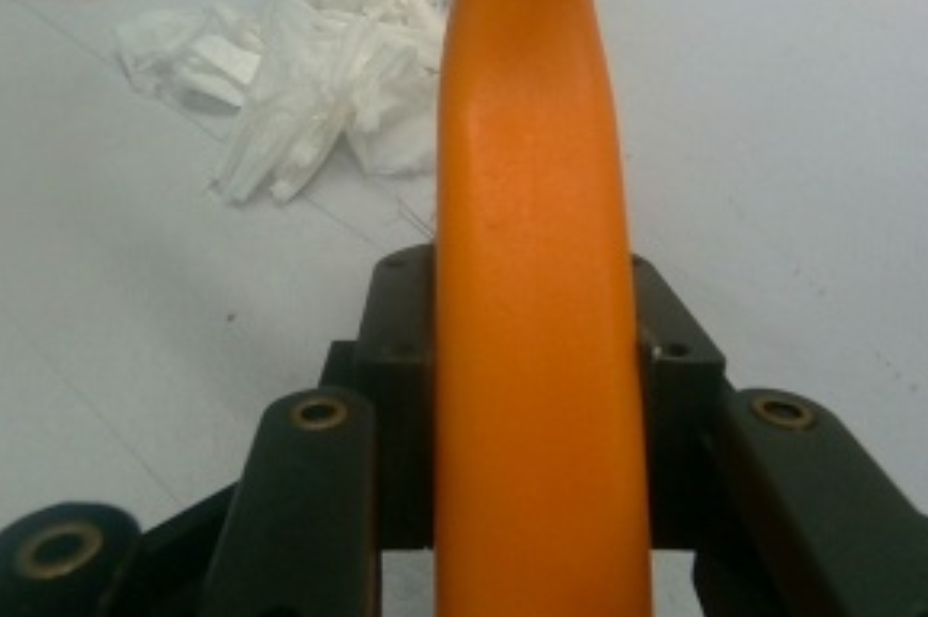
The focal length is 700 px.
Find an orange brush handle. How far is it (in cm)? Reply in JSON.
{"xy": [544, 512], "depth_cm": 7.0}
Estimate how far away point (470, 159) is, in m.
0.084
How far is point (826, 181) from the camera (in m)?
0.234
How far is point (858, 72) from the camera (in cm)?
26.6
